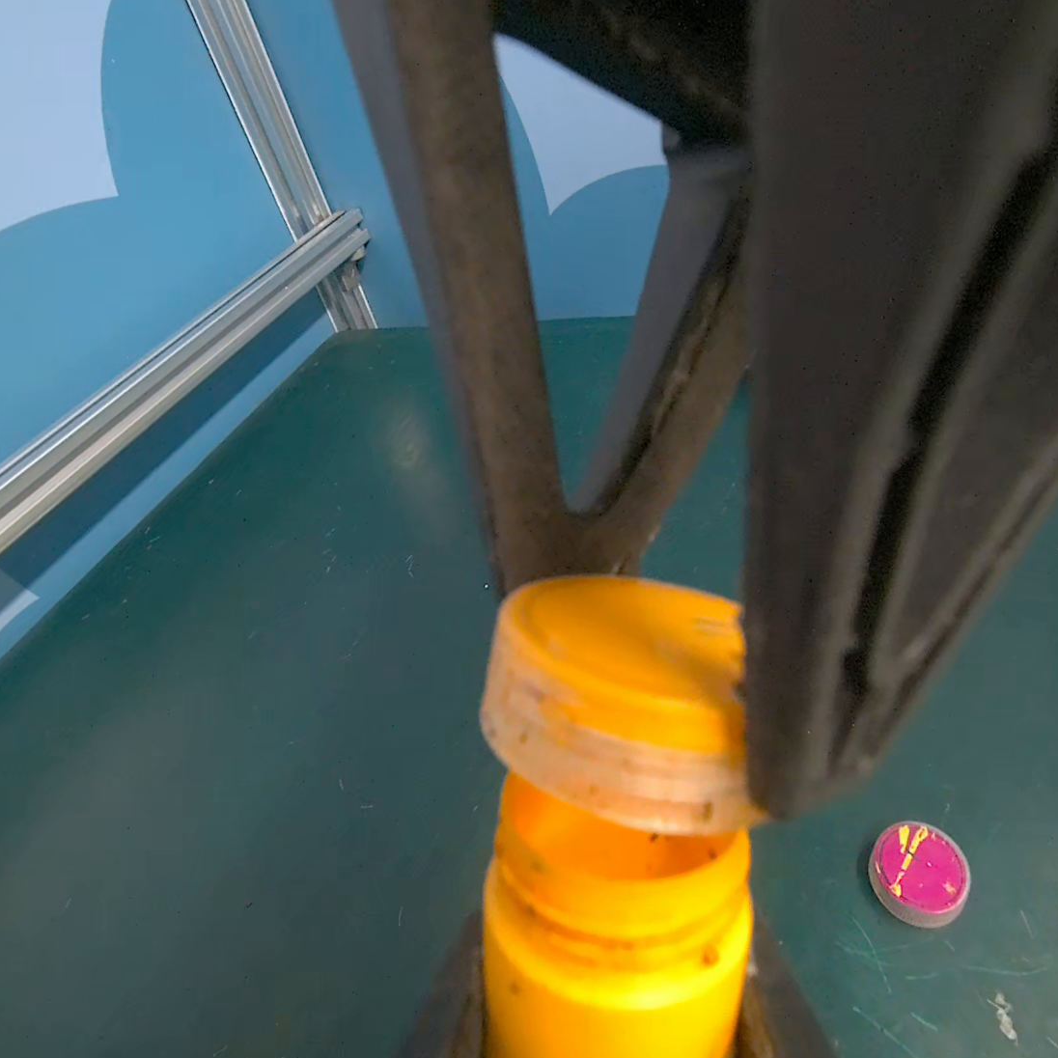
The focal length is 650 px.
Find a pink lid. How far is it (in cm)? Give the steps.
Position in the image: (919, 875)
Opposite edges: (905, 920), (933, 827)
Apparent size = √((933 − 905)² + (920 − 827)²) = 97 px
Actual size ≈ 3.4 cm
Distance from the camera = focal length × actual size ÷ apparent size = 650 × 3.4 ÷ 97 = 22.8 cm
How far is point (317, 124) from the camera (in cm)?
60.0
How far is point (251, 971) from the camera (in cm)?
26.3
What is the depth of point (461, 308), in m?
0.065
